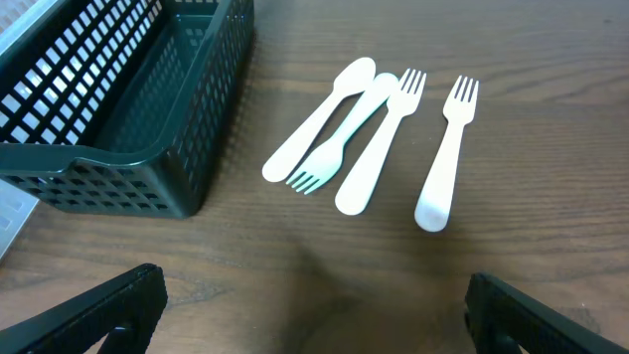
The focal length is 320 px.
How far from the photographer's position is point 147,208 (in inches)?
8.00

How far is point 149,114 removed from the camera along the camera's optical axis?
0.917 ft

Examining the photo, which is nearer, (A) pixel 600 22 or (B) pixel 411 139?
(B) pixel 411 139

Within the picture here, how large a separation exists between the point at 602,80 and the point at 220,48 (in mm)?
352

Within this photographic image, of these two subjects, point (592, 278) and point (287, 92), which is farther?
point (287, 92)

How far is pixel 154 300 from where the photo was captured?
0.093 meters

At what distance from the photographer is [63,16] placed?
23.5cm

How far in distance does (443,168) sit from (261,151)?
0.464ft

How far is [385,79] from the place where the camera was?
0.306 meters

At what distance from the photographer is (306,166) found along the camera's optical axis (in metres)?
0.246

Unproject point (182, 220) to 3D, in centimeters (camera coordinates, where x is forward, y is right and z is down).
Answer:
(22.3, -9.2, 3.0)

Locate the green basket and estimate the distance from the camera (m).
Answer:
[117,107], 0.284 m

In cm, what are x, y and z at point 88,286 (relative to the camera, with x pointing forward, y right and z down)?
(19.7, -13.9, 6.8)

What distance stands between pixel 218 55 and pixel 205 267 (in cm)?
14.3

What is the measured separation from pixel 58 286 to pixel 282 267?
5.48 inches

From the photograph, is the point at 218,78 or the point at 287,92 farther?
the point at 287,92

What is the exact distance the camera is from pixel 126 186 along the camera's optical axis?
17.2 centimetres

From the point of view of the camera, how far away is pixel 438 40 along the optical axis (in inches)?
13.67
